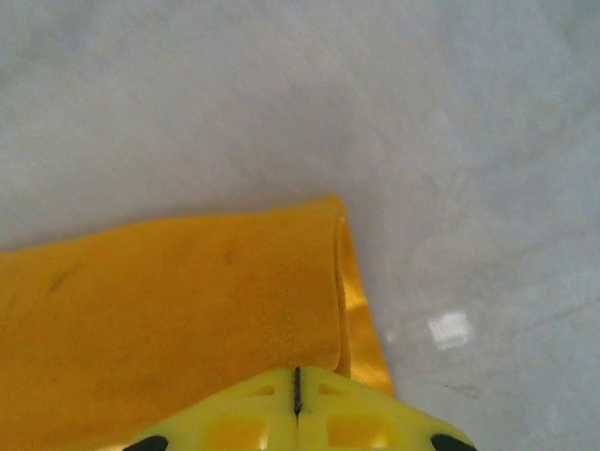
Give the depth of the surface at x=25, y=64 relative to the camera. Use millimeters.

about 124 millimeters

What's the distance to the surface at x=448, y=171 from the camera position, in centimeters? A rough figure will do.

about 13 centimeters

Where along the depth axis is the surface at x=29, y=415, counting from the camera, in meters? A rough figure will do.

about 0.14 meters

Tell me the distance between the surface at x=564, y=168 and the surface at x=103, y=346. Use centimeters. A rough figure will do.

about 16 centimeters

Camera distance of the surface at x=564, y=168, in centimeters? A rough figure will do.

about 13 centimeters

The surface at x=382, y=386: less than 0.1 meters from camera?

nope

